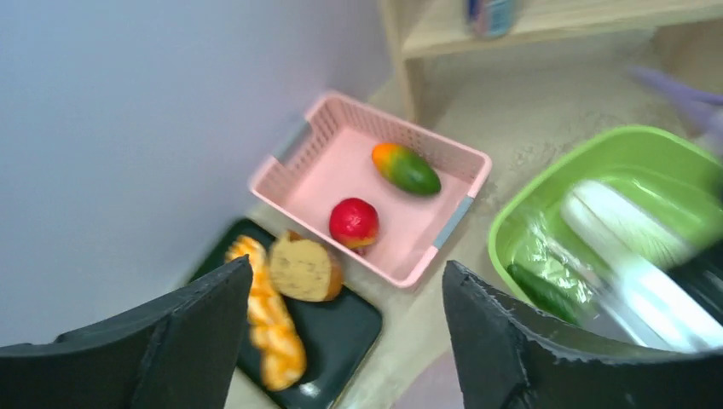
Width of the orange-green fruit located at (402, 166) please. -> Roughly 0.056 m.
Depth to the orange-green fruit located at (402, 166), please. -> 0.529 m.
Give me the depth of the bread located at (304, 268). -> Estimated at 0.512 m.
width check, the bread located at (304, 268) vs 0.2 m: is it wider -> No.
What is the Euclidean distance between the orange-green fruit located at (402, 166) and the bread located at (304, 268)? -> Just about 0.201 m.
